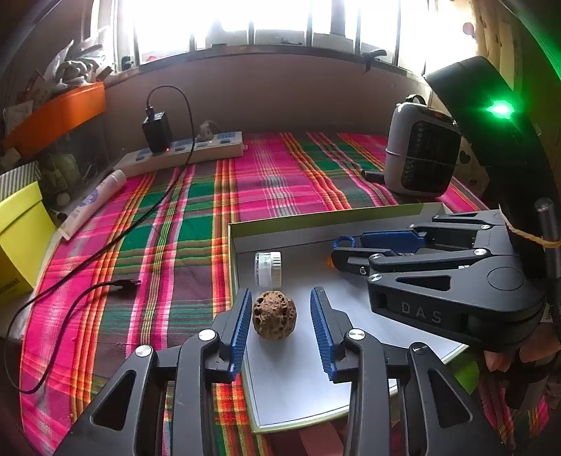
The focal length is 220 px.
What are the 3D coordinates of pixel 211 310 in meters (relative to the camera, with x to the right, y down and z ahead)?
(-0.052, 0.054, 0.152)

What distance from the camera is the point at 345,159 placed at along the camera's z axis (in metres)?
0.352

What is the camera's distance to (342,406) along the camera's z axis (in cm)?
10.2

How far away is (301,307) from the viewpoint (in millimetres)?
154

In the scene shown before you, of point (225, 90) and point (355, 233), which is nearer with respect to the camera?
point (355, 233)

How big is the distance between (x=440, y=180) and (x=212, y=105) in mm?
475

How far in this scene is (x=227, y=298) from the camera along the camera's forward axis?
160mm

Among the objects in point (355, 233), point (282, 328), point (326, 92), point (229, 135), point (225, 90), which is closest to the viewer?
point (282, 328)

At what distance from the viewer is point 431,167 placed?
0.230 m

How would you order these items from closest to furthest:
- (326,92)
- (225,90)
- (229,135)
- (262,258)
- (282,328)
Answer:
(282,328) < (262,258) < (229,135) < (225,90) < (326,92)

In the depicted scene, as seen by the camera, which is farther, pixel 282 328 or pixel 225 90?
pixel 225 90

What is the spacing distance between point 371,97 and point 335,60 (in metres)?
0.145

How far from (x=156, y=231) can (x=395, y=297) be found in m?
0.232

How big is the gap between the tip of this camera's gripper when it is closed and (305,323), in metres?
0.035

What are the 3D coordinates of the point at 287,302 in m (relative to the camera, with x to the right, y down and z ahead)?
(0.004, 0.039, 0.130)

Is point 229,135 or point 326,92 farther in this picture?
point 326,92

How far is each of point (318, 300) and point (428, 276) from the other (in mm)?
54

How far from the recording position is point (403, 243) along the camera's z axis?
5.63 inches

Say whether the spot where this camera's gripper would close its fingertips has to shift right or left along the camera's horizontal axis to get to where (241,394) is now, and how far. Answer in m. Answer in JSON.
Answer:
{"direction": "left", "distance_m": 0.024}

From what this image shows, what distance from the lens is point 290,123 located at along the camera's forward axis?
479 millimetres

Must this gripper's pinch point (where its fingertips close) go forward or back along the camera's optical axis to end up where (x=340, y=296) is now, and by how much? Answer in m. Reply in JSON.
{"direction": "forward", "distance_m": 0.030}

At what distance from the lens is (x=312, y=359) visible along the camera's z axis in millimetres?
126

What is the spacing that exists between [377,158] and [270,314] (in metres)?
0.373

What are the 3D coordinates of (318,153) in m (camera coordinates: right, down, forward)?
(0.070, -0.156, 0.369)

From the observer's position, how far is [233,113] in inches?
17.10

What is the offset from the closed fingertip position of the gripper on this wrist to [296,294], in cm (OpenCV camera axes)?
(1.2, 0.8, 3.2)
